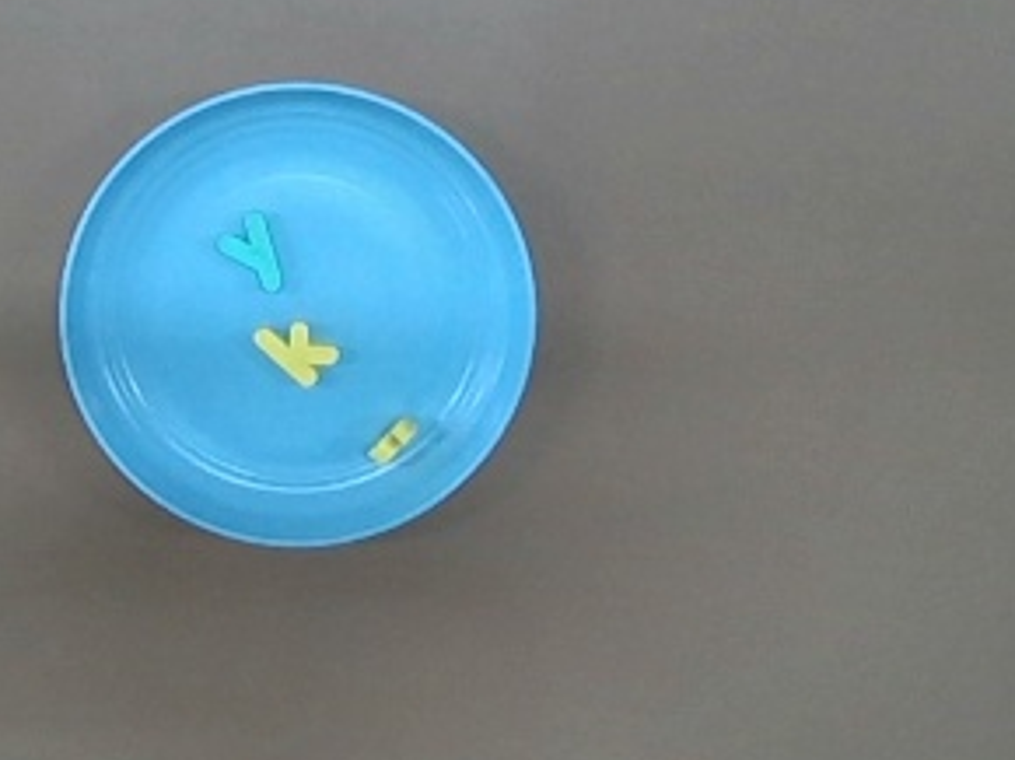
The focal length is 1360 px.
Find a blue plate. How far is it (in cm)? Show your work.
Location: (173, 383)
Edge pixels: (61, 316), (537, 316)
Span in pixels = 537 − 61 = 476 px
Real span ≈ 19.8 cm
Depth = focal length × real span ÷ span in pixels = 1360 × 19.8 ÷ 476 = 56.6 cm
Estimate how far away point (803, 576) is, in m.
0.62
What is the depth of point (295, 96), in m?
0.55
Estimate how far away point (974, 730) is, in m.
0.64
